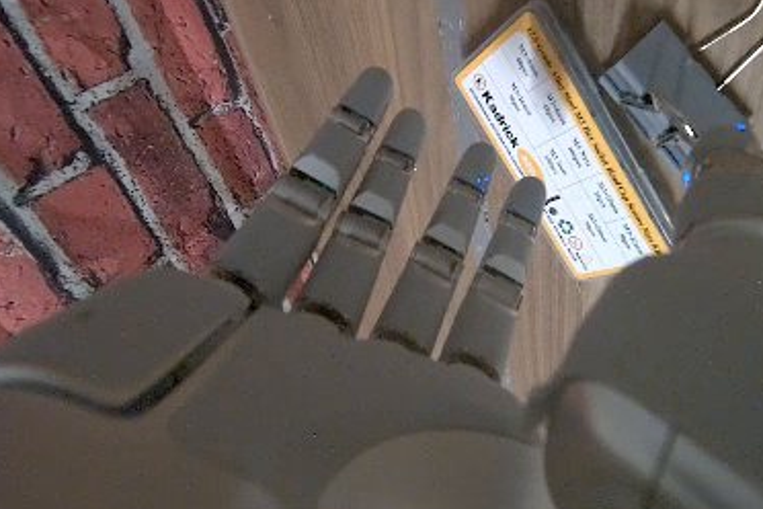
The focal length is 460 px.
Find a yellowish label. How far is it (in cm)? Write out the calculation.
Pixel: (513, 85)
Edge pixels: (518, 178), (597, 130)
Size in the image = √((597 - 518)² + (178 - 130)²) = 92 px
True size ≈ 4.6 cm
Depth = focal length × true size / size in the image = 460 × 4.6 / 92 = 23.0 cm
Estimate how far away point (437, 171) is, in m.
0.317
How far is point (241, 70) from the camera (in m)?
0.443
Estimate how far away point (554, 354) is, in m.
0.344
